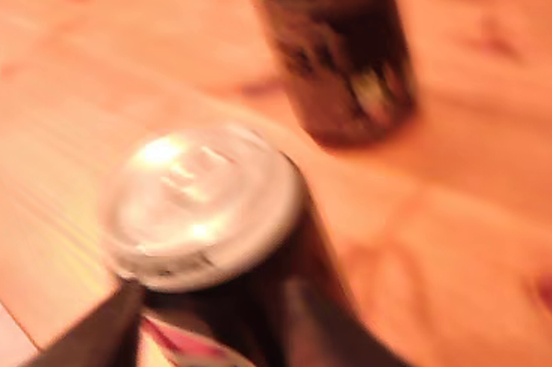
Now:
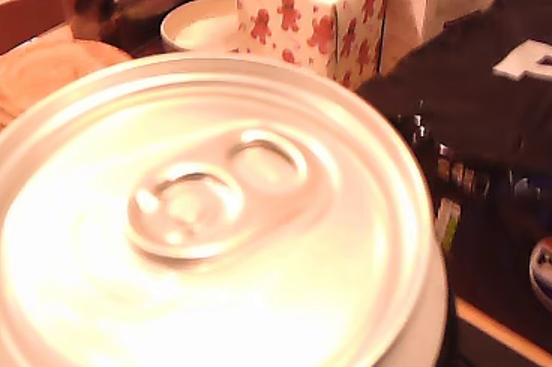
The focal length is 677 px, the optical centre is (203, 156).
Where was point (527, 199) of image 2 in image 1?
out of view
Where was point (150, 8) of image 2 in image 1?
out of view
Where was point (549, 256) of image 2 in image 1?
out of view
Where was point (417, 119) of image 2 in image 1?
out of view
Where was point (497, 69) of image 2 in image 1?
out of view
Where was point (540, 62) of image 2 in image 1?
out of view
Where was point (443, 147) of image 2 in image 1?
out of view
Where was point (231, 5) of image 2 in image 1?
out of view
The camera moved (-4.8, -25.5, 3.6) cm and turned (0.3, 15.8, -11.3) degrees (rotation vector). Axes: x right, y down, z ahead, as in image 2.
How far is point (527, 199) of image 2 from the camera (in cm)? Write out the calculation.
Same point in image 1: out of view, so can't triangulate
Estimated depth ≈ 42.1 cm
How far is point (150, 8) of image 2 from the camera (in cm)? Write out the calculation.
Same point in image 1: out of view, so can't triangulate
Estimated depth ≈ 81.2 cm
